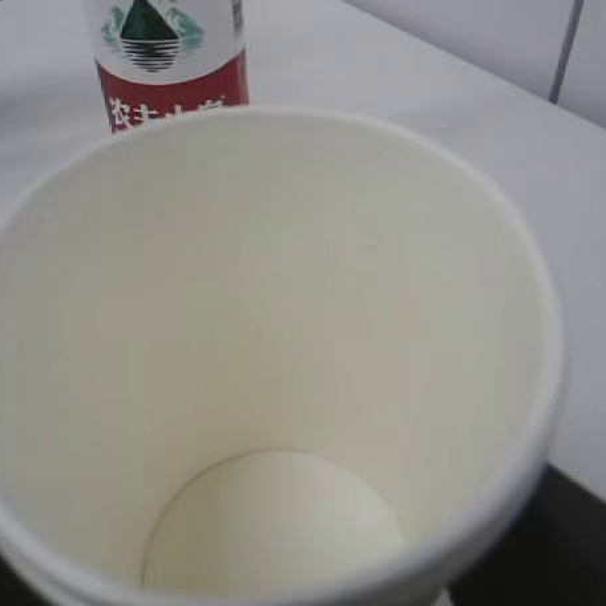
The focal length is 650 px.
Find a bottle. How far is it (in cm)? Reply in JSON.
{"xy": [172, 59], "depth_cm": 24.9}
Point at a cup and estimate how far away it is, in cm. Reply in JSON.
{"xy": [251, 359], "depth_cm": 14.1}
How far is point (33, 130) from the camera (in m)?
0.43
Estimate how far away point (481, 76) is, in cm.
45.7
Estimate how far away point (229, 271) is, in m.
0.12
